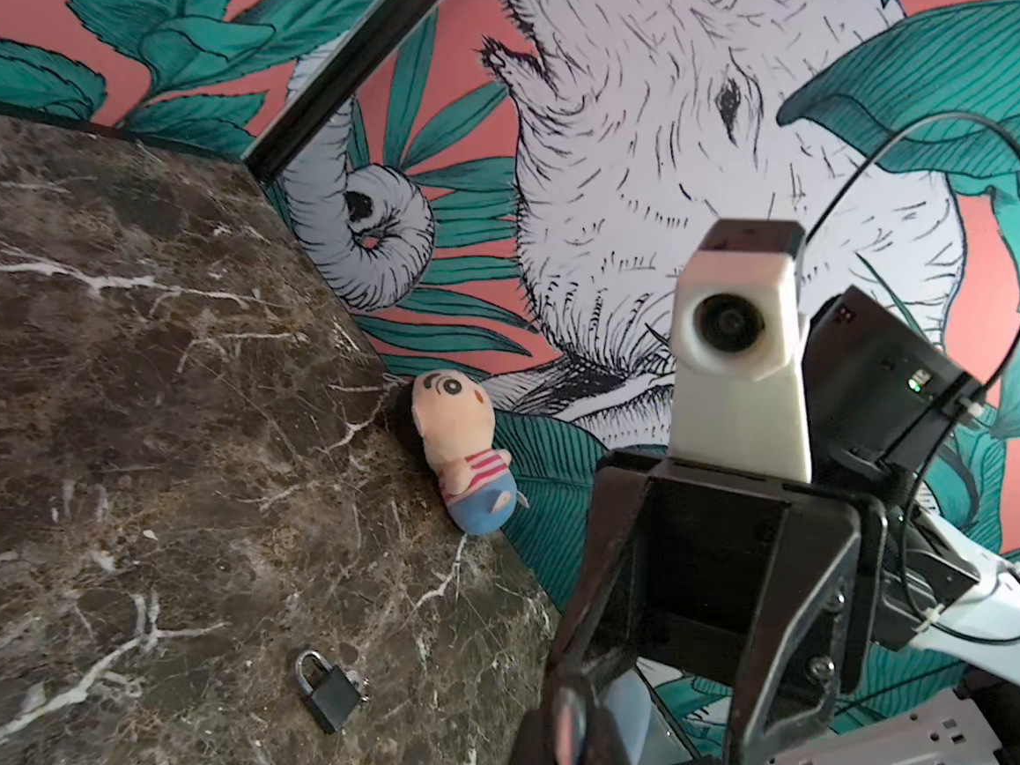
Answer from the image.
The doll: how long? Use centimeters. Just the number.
16.8
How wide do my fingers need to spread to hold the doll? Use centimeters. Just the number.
6.9
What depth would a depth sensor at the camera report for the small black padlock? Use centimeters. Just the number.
40.0
